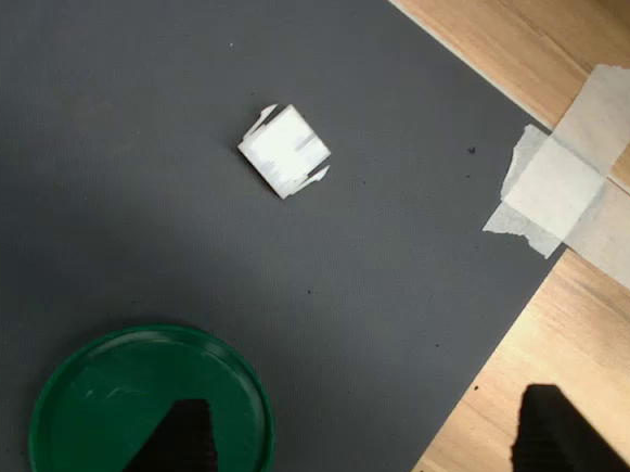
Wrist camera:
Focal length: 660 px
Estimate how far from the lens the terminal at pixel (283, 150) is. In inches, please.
about 9.5in
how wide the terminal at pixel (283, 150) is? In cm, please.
about 3.0cm
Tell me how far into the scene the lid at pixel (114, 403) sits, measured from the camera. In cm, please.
about 24.8cm
